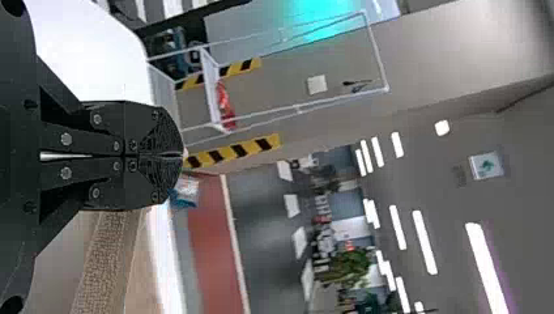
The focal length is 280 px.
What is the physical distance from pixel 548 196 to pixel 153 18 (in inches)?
137.82

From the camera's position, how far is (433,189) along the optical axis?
4603 millimetres

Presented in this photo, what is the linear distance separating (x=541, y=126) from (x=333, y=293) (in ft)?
25.070

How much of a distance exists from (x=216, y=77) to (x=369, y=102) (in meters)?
1.087

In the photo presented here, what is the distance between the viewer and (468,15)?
1.887m

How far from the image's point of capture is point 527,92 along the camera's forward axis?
2019 millimetres

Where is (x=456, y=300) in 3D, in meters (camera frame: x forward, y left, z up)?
(4.663, -2.989, -2.406)

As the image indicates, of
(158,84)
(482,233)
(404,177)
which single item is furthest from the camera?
(404,177)

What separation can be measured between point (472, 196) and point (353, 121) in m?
2.406

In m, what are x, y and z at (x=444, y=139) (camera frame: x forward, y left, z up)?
(3.748, -2.236, 0.219)

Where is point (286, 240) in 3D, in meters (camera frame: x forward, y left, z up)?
(5.669, -0.194, -1.688)

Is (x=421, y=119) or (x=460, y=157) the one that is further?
(x=460, y=157)

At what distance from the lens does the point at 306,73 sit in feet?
6.794

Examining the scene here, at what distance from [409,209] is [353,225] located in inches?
213.12

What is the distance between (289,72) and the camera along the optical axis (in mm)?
2099

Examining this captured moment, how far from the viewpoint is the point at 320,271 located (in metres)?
8.305

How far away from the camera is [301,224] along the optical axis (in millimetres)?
8076

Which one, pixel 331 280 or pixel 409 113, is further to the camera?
pixel 331 280

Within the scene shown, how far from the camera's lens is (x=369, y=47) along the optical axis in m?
1.996

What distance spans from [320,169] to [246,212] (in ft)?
28.465

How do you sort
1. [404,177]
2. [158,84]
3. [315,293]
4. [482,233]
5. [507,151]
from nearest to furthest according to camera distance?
[158,84], [507,151], [482,233], [404,177], [315,293]

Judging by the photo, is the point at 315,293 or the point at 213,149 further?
the point at 315,293

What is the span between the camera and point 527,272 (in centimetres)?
264.7
